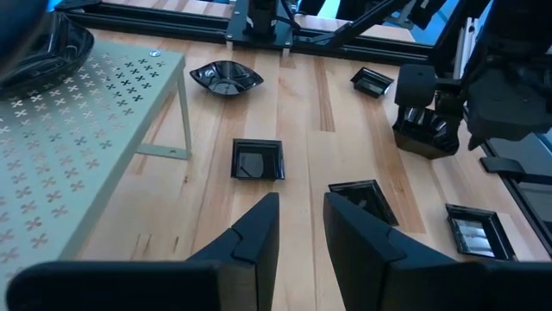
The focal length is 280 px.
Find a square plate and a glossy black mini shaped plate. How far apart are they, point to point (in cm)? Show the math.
Square plate: at (476, 225), depth ≈ 32.3 cm
Glossy black mini shaped plate: at (225, 77), depth ≈ 42.9 cm
Gap across the image ≈ 37.3 cm
Depth gap = 42.9 - 32.3 = 10.6 cm
Total distance = √(gap across the image² + depth gap²) = √(37.3² + 10.6²) = 38.8 cm
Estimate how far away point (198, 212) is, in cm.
30.0
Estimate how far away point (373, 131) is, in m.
0.42
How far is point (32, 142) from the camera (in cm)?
16.8
